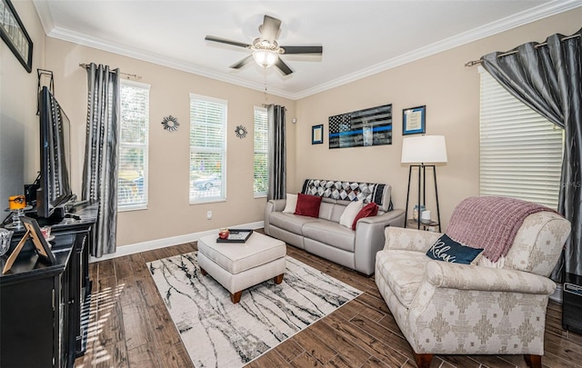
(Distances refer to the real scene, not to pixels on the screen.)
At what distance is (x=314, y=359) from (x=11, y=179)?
2.59 m

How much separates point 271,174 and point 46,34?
3532 millimetres

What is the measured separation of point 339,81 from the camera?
170 inches

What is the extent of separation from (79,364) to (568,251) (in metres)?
3.92

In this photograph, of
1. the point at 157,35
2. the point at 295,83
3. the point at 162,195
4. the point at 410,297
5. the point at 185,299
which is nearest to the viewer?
the point at 410,297

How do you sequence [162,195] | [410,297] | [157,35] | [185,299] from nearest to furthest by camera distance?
[410,297] → [185,299] → [157,35] → [162,195]

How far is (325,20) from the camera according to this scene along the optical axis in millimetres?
2635

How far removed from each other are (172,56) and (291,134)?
2602 mm

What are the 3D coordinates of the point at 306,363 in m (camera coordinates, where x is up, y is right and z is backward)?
(-1.18, 0.10, -1.59)

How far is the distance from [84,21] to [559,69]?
4.83 m

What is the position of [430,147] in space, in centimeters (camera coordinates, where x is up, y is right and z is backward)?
(40, 152, -262)

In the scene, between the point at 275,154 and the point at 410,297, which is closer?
the point at 410,297

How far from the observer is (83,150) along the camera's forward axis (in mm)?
3031

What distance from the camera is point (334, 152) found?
450 centimetres

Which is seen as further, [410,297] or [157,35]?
[157,35]

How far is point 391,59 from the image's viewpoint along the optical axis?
3539mm

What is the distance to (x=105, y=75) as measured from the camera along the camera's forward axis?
3.03 m

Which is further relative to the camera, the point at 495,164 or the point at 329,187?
the point at 329,187

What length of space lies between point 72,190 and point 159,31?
222cm

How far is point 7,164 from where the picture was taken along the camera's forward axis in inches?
69.4

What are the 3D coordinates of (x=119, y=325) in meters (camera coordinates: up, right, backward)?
(-1.13, -1.37, -1.92)

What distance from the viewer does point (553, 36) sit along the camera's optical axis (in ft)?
7.33

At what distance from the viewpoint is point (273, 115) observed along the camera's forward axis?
15.7ft
